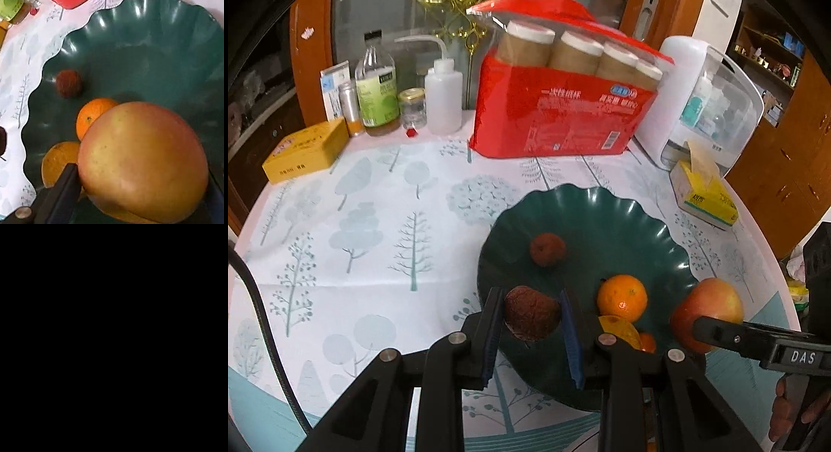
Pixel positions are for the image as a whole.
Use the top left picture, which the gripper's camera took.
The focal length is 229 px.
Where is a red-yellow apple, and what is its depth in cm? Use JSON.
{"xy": [144, 161], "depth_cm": 9.0}
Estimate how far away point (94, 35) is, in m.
0.258
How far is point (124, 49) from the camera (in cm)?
23.9
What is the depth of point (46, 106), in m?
0.260
